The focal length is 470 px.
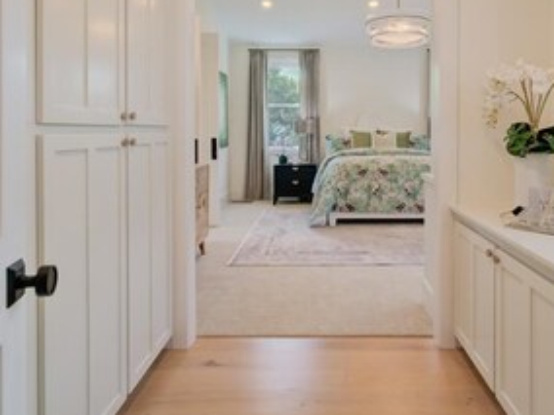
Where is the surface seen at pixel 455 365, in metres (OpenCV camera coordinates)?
(0.84, 0.72, 2.22)

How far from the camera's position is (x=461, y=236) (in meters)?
2.18

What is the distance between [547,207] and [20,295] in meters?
1.65

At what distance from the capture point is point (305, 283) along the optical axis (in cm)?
341

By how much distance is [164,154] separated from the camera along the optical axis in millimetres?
2224

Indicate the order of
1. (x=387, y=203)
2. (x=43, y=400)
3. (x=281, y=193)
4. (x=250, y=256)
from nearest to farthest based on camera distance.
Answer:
(x=43, y=400), (x=250, y=256), (x=387, y=203), (x=281, y=193)

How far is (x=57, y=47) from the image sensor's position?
133 cm

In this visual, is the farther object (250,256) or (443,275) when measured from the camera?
(250,256)

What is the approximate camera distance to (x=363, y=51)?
740cm

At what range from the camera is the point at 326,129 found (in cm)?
768

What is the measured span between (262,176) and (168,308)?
17.8 feet

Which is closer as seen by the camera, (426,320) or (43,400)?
(43,400)

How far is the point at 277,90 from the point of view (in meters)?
7.76

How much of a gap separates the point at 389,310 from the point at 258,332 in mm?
797

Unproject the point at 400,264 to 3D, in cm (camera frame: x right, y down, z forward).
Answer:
(103, 44, 381)

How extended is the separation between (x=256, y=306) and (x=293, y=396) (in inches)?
38.8

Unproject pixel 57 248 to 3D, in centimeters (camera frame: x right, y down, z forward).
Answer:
(-59, 10, 140)

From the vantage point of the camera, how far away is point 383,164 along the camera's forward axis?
17.7 feet

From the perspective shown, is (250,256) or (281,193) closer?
(250,256)

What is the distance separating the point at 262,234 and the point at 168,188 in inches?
111

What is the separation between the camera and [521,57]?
6.90ft

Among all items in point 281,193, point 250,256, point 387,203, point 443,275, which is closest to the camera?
point 443,275

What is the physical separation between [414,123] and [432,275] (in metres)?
5.52
